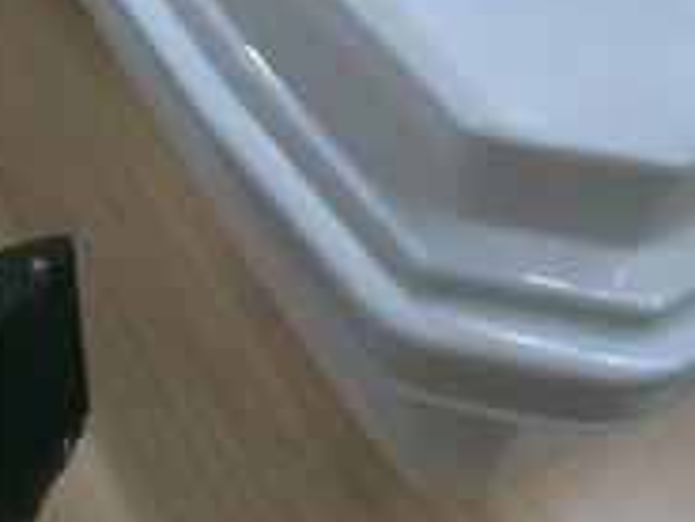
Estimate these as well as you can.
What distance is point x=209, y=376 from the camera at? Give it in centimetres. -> Around 19.3 centimetres.
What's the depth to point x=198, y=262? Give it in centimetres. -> Around 20.6 centimetres.
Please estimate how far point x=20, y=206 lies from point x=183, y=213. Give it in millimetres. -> Around 44 millimetres.
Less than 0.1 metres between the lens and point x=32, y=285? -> Yes.
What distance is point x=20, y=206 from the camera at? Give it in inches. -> Around 8.5 inches.
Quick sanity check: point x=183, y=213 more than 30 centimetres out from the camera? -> No.
